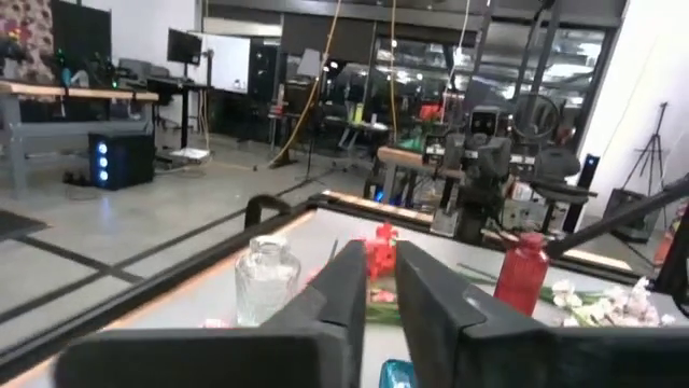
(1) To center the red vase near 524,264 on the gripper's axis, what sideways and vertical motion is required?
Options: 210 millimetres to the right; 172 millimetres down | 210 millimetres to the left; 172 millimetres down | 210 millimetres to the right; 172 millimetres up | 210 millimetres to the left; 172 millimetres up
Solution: 210 millimetres to the right; 172 millimetres down
